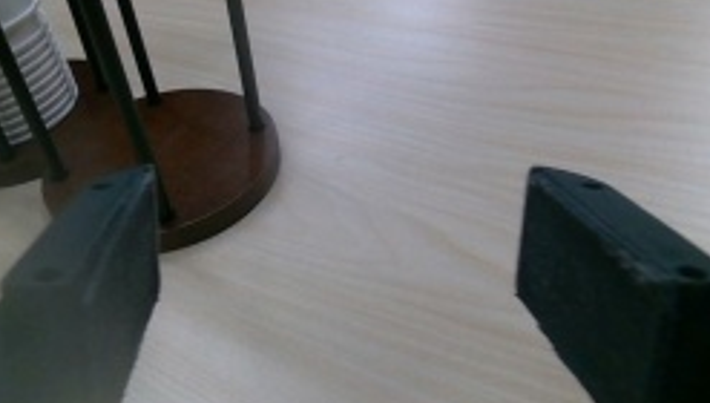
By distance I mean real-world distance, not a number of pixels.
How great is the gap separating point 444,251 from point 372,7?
0.692 feet

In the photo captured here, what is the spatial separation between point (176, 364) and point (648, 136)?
208mm

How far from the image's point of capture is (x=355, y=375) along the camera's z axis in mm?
195

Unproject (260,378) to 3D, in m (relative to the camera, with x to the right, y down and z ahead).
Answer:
(-0.030, 0.055, 0.196)

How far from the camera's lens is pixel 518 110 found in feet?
0.960

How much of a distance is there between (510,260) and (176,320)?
0.118 m

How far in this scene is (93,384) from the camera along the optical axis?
71 millimetres

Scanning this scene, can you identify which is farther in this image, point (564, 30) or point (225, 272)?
point (564, 30)

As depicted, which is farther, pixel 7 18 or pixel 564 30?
pixel 564 30

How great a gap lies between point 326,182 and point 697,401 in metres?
0.197

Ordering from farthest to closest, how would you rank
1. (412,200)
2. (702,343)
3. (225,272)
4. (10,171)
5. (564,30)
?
(564,30) → (10,171) → (412,200) → (225,272) → (702,343)

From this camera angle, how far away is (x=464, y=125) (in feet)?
0.942

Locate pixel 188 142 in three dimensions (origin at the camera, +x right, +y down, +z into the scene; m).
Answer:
(-0.076, -0.027, 0.275)

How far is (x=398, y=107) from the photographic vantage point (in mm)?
302

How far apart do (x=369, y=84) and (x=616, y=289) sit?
0.252m

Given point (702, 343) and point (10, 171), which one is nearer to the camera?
point (702, 343)

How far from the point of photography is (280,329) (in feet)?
0.686

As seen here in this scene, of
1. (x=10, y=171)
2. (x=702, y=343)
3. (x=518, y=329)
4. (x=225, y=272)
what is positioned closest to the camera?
(x=702, y=343)

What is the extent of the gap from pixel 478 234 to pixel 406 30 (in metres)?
0.168

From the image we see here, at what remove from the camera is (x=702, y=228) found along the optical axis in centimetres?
23.1

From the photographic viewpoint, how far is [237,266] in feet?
0.760

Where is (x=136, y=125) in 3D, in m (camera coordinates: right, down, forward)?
(-0.075, -0.026, 0.206)

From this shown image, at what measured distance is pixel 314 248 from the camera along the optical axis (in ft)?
0.774
